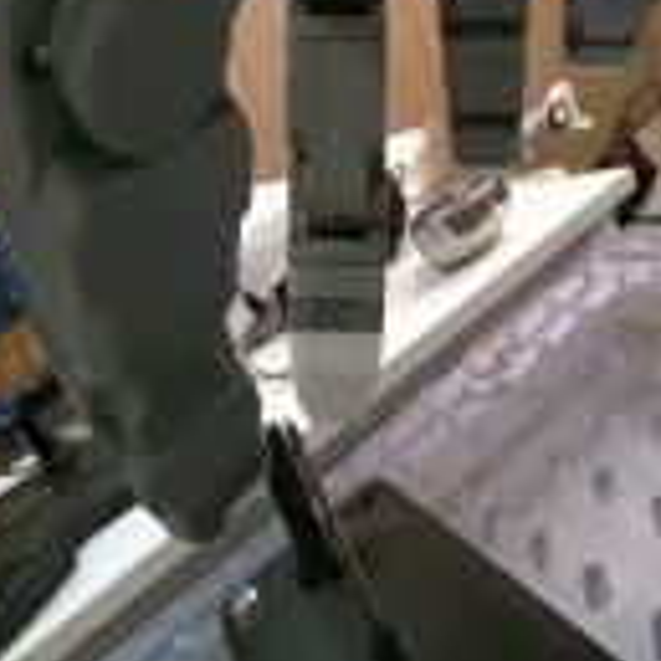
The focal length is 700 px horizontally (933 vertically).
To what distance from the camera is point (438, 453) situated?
0.884 feet

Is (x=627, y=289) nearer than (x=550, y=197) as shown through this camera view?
Yes

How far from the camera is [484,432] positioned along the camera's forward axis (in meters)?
0.261

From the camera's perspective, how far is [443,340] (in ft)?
2.066

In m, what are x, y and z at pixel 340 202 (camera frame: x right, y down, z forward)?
(0.003, -0.022, 0.162)

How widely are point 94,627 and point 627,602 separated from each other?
19.18 inches

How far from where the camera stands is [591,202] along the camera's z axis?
66.8 centimetres

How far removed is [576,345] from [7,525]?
0.729 metres

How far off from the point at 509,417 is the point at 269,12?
237.6 cm

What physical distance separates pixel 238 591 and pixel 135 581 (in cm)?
34.5

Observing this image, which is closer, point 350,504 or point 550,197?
point 350,504

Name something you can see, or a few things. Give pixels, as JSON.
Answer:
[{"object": "slim dark rod", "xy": [350, 576]}]

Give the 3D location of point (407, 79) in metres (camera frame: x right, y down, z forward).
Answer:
(0.294, -0.718, 2.649)

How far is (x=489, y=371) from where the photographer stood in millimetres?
304

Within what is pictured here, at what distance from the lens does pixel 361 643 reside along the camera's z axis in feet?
0.613

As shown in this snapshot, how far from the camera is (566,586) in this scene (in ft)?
0.567

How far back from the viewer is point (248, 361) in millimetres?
900

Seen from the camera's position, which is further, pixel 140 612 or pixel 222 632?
pixel 140 612
